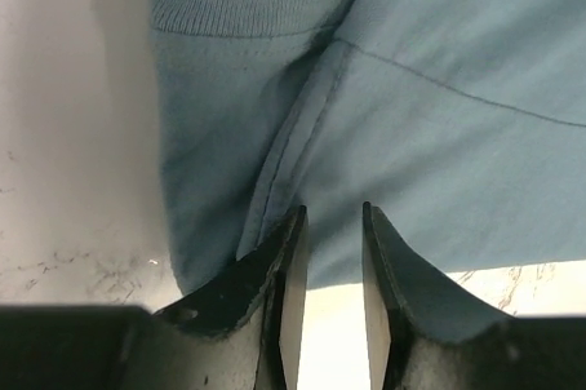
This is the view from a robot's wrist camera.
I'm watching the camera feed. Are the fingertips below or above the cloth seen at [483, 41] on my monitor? Below.
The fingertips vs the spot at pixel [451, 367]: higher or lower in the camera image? Higher.
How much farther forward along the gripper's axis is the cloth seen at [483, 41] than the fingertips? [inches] Around 2.1 in.
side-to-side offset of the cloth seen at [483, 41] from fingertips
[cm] Right 5.0 cm.
